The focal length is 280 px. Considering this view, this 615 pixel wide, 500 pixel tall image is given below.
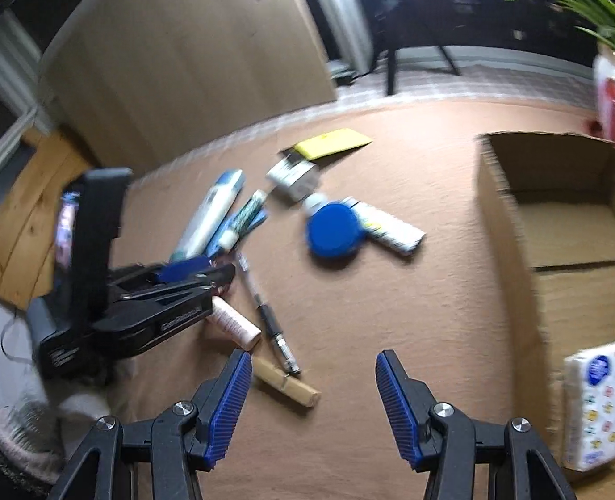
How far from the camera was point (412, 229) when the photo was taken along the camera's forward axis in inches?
8.18

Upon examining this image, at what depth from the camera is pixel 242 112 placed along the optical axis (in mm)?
424

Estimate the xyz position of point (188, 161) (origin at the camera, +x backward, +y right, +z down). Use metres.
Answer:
(-0.465, -0.221, -0.169)

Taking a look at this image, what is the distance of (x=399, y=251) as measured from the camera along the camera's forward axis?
213 millimetres

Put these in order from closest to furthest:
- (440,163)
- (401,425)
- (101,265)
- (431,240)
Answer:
(401,425), (101,265), (431,240), (440,163)

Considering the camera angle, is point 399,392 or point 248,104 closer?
point 399,392

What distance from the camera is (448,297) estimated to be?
179 millimetres

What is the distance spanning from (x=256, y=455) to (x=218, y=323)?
0.367 ft

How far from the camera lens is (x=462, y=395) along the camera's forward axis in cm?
13.9

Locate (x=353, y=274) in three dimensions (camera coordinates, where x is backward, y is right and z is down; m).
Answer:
(-0.218, 0.036, 0.019)

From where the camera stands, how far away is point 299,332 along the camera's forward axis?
207 millimetres

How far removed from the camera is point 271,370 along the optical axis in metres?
0.191

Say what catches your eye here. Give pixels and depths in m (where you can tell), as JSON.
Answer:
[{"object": "open cardboard box", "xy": [574, 251]}, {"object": "wooden board", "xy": [186, 67], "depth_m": 0.360}, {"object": "pink tube", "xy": [234, 323], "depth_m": 0.210}, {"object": "tan stick", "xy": [286, 383], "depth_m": 0.182}, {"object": "pen", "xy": [265, 313], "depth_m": 0.217}, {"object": "tissue pack", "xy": [597, 403]}]

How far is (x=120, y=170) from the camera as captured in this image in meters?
0.120

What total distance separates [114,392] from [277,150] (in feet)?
1.085

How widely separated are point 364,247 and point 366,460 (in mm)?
164

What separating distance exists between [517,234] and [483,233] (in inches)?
3.00

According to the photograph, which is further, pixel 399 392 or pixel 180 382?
pixel 180 382
